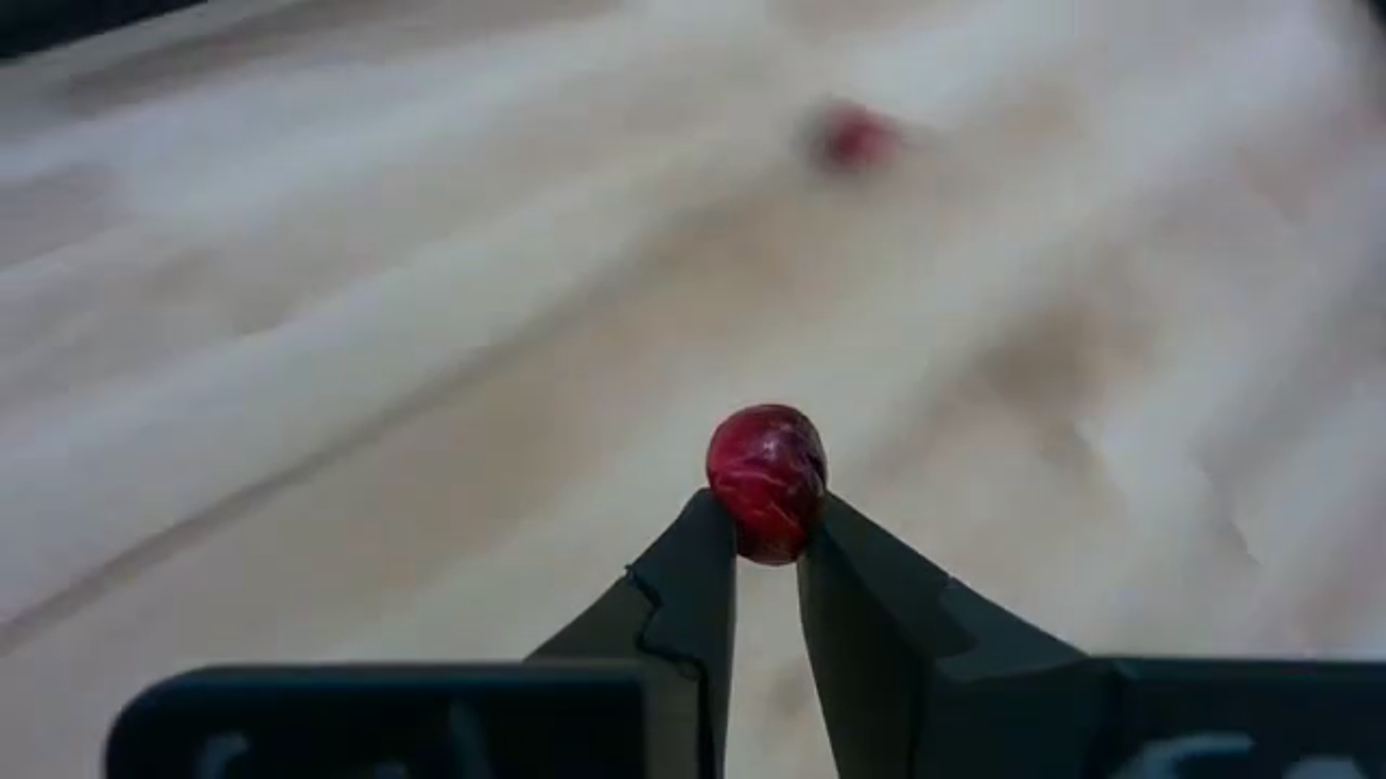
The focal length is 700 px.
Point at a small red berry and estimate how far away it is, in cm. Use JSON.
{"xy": [767, 464], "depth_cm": 9.9}
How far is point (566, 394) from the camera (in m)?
0.219
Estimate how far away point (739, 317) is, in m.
0.241
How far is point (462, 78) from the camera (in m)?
0.225
